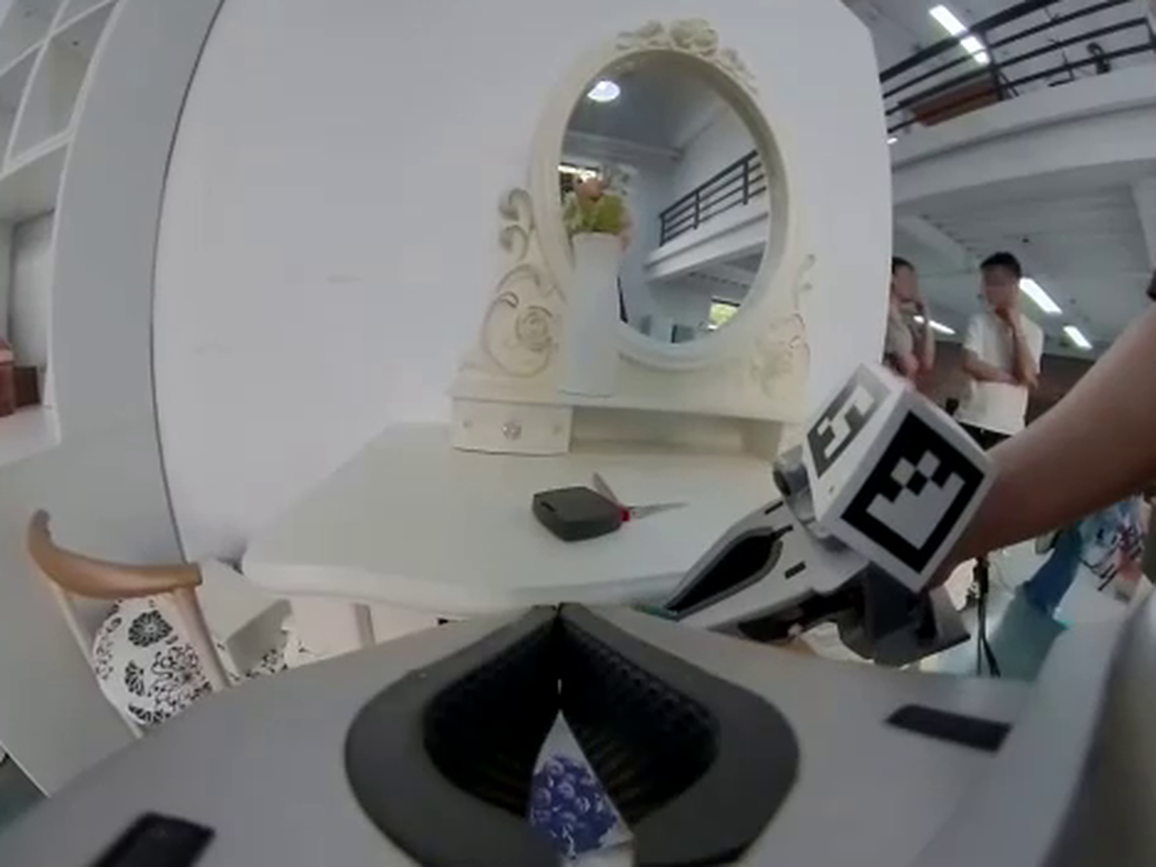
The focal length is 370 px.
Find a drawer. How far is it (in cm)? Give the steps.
Position in the image: (480, 426)
Opposite edges: (454, 424), (570, 431)
Span in the image = sqrt((570 - 454)**2 + (431 - 424)**2) = 116 px
True span ~ 16.8 cm
Depth = focal length * true span / span in the image = 370 * 16.8 / 116 = 53.6 cm
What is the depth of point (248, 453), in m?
0.616
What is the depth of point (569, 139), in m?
0.547
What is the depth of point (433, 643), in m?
0.075
